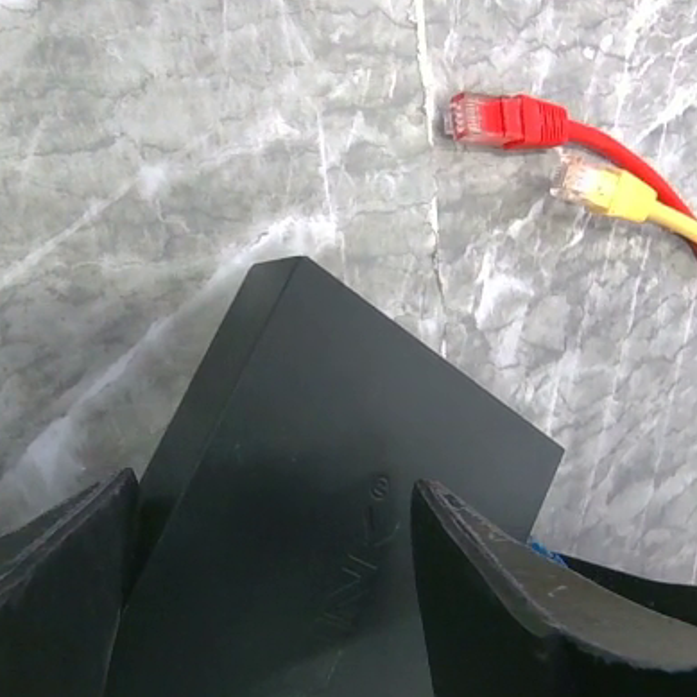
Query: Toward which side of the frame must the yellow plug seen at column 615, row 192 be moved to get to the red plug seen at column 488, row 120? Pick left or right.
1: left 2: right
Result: 1
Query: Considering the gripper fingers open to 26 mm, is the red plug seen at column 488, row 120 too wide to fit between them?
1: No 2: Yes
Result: 1
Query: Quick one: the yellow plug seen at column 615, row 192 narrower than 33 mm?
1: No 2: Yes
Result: 2
